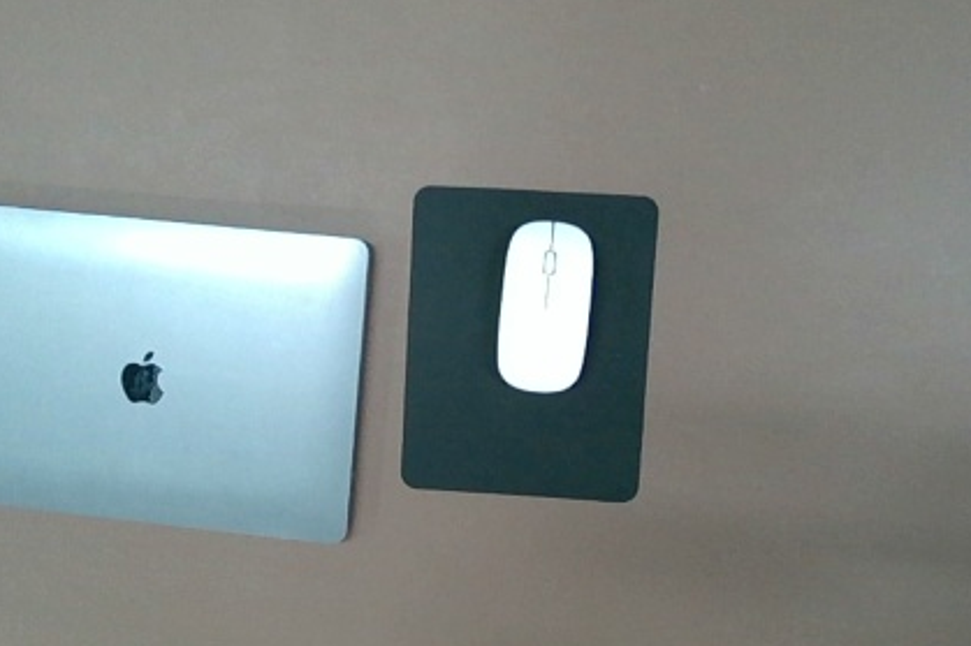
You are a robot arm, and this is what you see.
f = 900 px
Answer false or true: the white mouse would be the shorter one if set beside the silver laptop.

True.

To slide the silver laptop horizontally in the image until it touches the white mouse, which way does the silver laptop move, right or left?

Right.

At the same range, which of the white mouse or the silver laptop would return more points to a depth camera?

The silver laptop.

A horizontal line sweeps down the photo from the top edge. Which of the white mouse or the silver laptop does it touch first?

The white mouse.

If x increases rightward in the image, is the image x of the white mouse minus the image x of the silver laptop negative or positive?

Positive.

If this picture were rotated 90 degrees counterclockwise, which of the silver laptop or the white mouse would be further left?

The white mouse.

